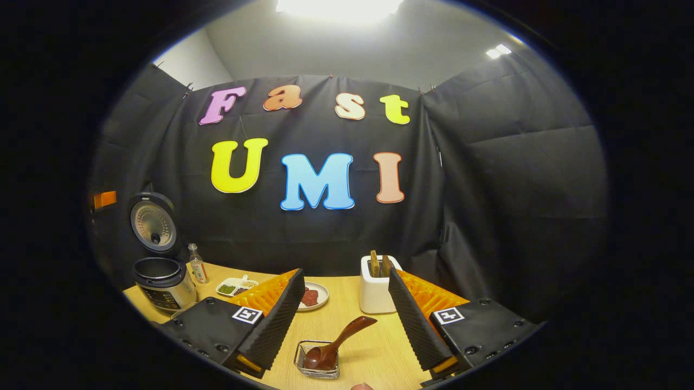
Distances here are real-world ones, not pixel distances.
Please estimate how far the spot at pixel (409, 137) lies from the spot at pixel (474, 242). Answer: Approximately 80.1 centimetres.
How far does the spot at pixel (384, 208) lie from the point of view of this shot? Answer: About 91.9 centimetres.
How far does the spot at pixel (409, 137) lie from the point of view of this shot? Answer: About 100.3 centimetres from the camera.
